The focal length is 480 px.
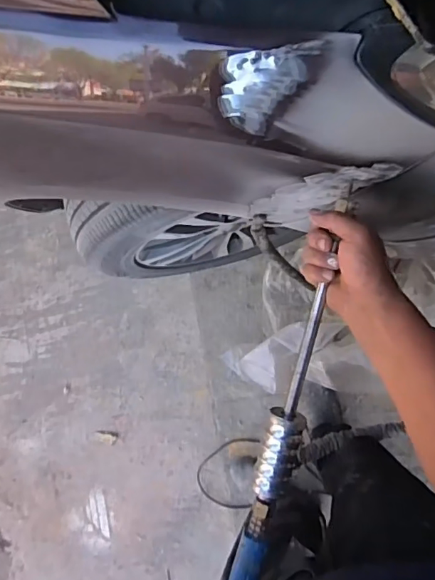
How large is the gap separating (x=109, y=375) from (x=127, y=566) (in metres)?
0.596

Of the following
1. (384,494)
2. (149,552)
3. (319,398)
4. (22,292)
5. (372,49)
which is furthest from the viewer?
(22,292)

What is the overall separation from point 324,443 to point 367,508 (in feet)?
1.346

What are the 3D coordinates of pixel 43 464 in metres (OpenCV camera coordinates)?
(-0.581, 0.582, 1.621)

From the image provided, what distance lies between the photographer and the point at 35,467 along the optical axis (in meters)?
1.633

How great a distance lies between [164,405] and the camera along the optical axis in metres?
1.482

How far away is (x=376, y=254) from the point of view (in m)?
0.515

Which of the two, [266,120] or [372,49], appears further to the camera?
[266,120]

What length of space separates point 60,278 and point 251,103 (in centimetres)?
127.7

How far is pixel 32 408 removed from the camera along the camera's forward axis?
5.376 ft

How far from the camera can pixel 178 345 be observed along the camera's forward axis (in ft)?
4.801

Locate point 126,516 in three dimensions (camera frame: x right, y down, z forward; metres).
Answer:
(-0.284, 0.708, 1.519)

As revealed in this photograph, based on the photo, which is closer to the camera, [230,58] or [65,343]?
[230,58]

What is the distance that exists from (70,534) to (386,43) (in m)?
1.687

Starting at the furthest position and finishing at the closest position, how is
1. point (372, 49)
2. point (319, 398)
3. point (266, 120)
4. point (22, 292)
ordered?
point (22, 292), point (319, 398), point (266, 120), point (372, 49)

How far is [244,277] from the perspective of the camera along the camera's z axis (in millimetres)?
1406

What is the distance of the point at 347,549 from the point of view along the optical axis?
2.061ft

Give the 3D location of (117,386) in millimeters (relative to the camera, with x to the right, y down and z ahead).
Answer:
(-316, 306, 1541)

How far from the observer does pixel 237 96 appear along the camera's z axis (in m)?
0.456

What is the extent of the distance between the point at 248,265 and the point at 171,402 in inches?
18.77

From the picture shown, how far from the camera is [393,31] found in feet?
1.320

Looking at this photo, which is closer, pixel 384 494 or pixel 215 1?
pixel 215 1

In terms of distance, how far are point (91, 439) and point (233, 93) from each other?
1.364 meters
